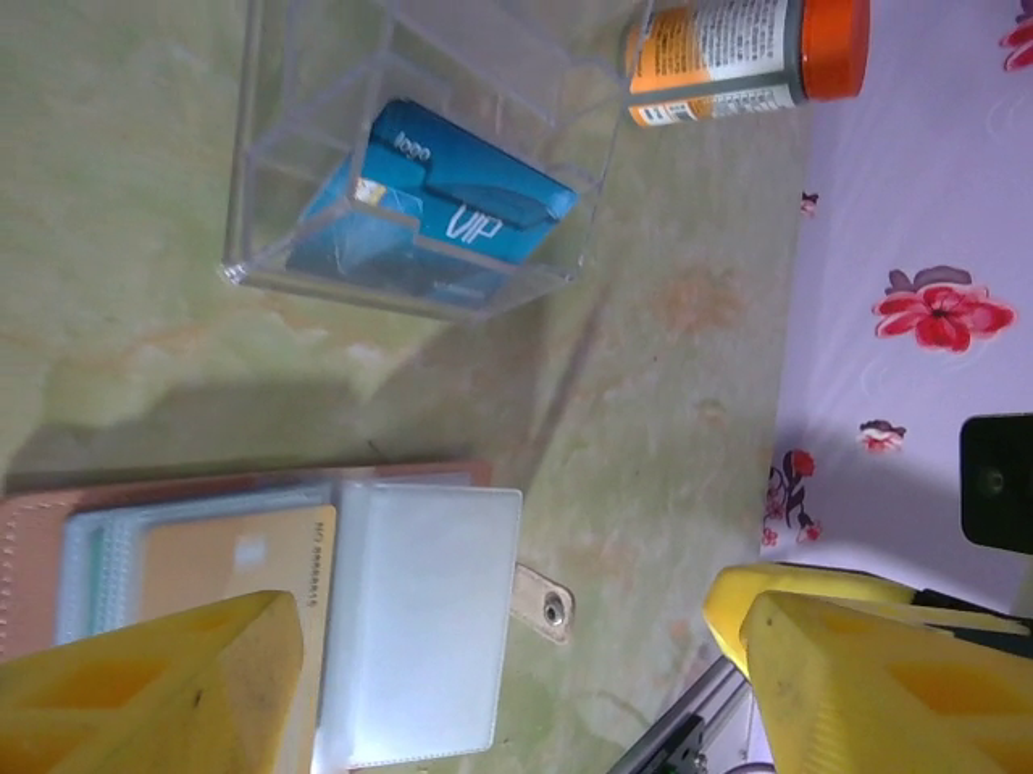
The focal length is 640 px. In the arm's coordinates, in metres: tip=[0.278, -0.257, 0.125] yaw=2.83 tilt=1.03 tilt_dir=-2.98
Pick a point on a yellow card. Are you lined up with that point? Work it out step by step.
Yellow card: at (225, 558)
Going straight down, the gripper lands at: (166, 477)
Offset right in the image ≈ 0.009 m
Offset up in the image ≈ -0.022 m
Image right, in the arm's axes = (cos(yaw), sin(yaw)) = (cos(2.83), sin(2.83)) = (-0.952, 0.307)
Image up, in the arm's axes = (-sin(yaw), cos(yaw)) = (-0.307, -0.952)
Move = offset right × image right + offset up × image up = 0.009 × (-0.952, 0.307) + (-0.022) × (-0.307, -0.952) = (-0.002, 0.024) m
Goal = tip + move = (0.278, -0.257) + (-0.002, 0.024) = (0.276, -0.233) m
Distance to move = √((-0.002)² + 0.024²) = 0.024 m
Lined up (within 0.02 m)? 0.024 ≥ 0.02, so no
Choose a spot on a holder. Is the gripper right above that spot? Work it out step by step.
Holder: at (29, 565)
Going straight down, the gripper lands at: (166, 477)
Offset right in the image ≈ -0.029 m
Offset up in the image ≈ -0.014 m
Image right, in the arm's axes = (cos(yaw), sin(yaw)) = (cos(2.83), sin(2.83)) = (-0.952, 0.307)
Image up, in the arm's axes = (-sin(yaw), cos(yaw)) = (-0.307, -0.952)
Move = offset right × image right + offset up × image up = -0.029 × (-0.952, 0.307) + (-0.014) × (-0.307, -0.952) = (0.032, 0.004) m
Goal = tip + move = (0.278, -0.257) + (0.032, 0.004) = (0.310, -0.253) m
Distance to move = √(0.032² + 0.004²) = 0.032 m
Lined up (within 0.02 m)? 0.032 ≥ 0.02, so no
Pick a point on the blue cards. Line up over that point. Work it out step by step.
Blue cards: at (436, 200)
Going straight down, the gripper lands at: (166, 477)
Offset right in the image ≈ 0.064 m
Offset up in the image ≈ 0.073 m
Image right, in the arm's axes = (cos(yaw), sin(yaw)) = (cos(2.83), sin(2.83)) = (-0.952, 0.307)
Image up, in the arm's axes = (-sin(yaw), cos(yaw)) = (-0.307, -0.952)
Move = offset right × image right + offset up × image up = 0.064 × (-0.952, 0.307) + 0.073 × (-0.307, -0.952) = (-0.083, -0.050) m
Goal = tip + move = (0.278, -0.257) + (-0.083, -0.050) = (0.195, -0.307) m
Distance to move = √((-0.083)² + (-0.050)²) = 0.097 m
Lined up before moving (within 0.02 m)? 0.097 ≥ 0.02, so no
